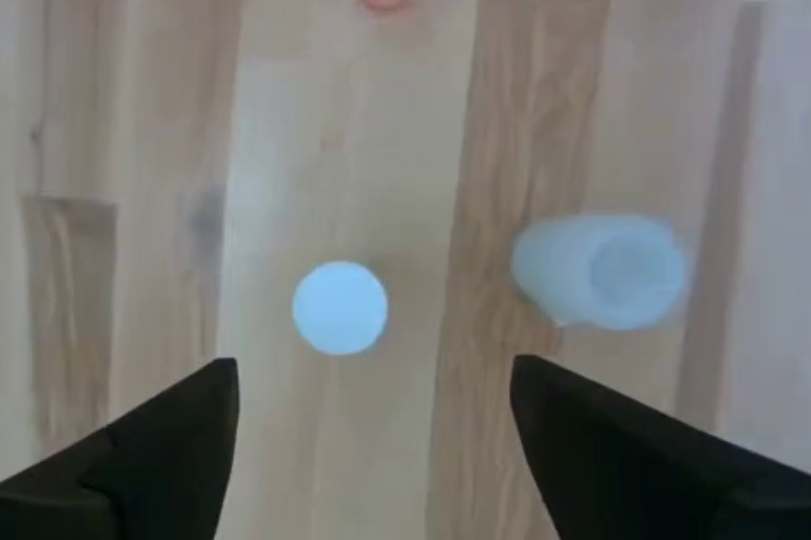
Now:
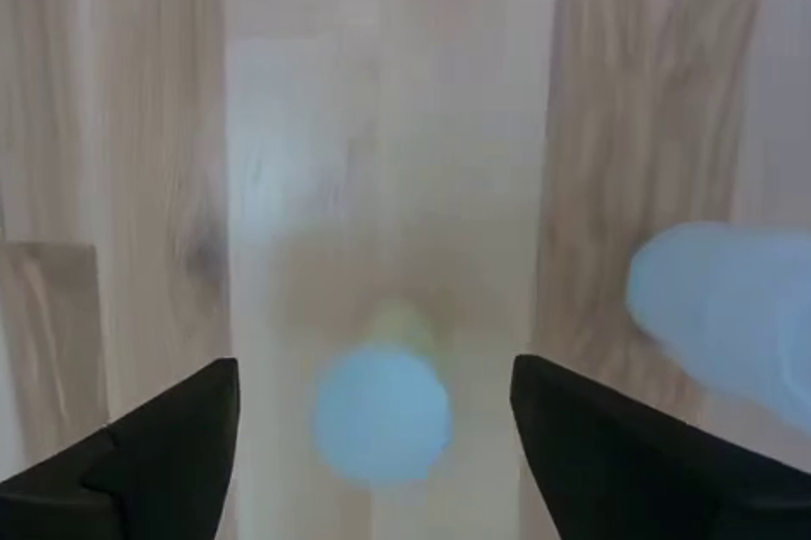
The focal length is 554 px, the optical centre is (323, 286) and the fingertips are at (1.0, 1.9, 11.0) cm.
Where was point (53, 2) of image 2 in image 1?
[106, 14]
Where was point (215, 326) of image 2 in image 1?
[208, 274]
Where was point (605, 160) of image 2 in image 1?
[501, 169]
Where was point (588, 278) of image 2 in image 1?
[486, 252]
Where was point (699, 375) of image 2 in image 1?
[560, 320]
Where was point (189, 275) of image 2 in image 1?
[191, 233]
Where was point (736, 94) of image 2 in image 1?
[587, 130]
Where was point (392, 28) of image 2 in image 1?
[362, 64]
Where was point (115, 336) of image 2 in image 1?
[124, 279]
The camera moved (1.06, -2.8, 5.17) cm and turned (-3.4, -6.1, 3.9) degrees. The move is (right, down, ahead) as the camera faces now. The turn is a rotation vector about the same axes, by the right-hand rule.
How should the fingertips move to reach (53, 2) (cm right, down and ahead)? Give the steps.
Same point in image 1: (106, 14)
Lens distortion: small
Corrected for the turn = (106, 14) rotated by (3.4, 6.1, -3.9) degrees = (147, -3)
Shift in x = 147 - 53 = 94 px
Pixels from centre = 147 - 323 = -176 px
Depth = (focal length * move right - pixels from centre * move ahead) / shift = (554 * 1.06 - (-176) * 5.17) / 94 = (587.24 - (-909.92)) / 94 = 1497.16 / 94 = 15.9 cm
Right of the camera = (x - centre x) * depth / focal length = (53 - 323) * 15.9 / 554 = -7.7 cm
Down from the camera = (y - centre y) * depth / focal length = (2 - 286) * 15.9 / 554 = -8.2 cm
Offset = (right, down, depth) - fingertips = (-7.7, -8.2, 15.9) - (1.0, 1.9, 11.0) = (-8.7, -10.1, 4.9) cm
Between the fingers? no
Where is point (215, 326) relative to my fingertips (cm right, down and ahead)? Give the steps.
Same point in image 1: (208, 274)
Lens distortion: small
Corrected for the turn = (208, 274) rotated by (3.4, 6.1, -3.9) degrees = (267, 247)
Shift in y = 247 - 326 = -79 px
Pixels from centre = 247 - 286 = -39 px
Depth = (focal length * move down - pixels from centre * move ahead) / shift = (554 * (-2.8) - (-39) * 5.17) / (-79) = (-1551.2 - (-201.63)) / (-79) = -1349.57 / (-79) = 17.1 cm
Right of the camera = (x - centre x) * depth / focal length = (215 - 323) * 17.1 / 554 = -3.3 cm
Down from the camera = (y - centre y) * depth / focal length = (326 - 286) * 17.1 / 554 = 1.2 cm
Offset = (right, down, depth) - fingertips = (-3.3, 1.2, 17.1) - (1.0, 1.9, 11.0) = (-4.3, -0.7, 6.1) cm
Between the fingers? no
